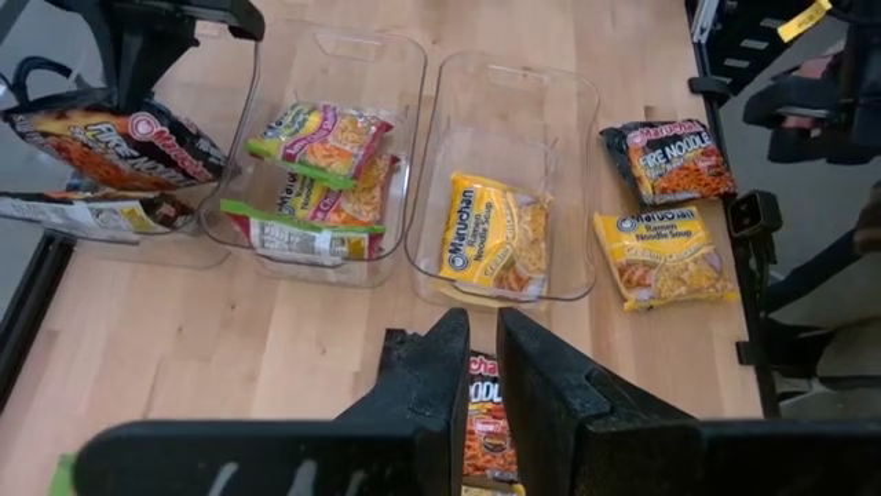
What's the depth to the loose dark packet seen at (482, 415)?
It's 0.40 metres away.

In the hand cam, gripper up or down to aim squarely at the loose dark packet seen at (482, 415)?
Down, toward the loose dark packet seen at (482, 415).

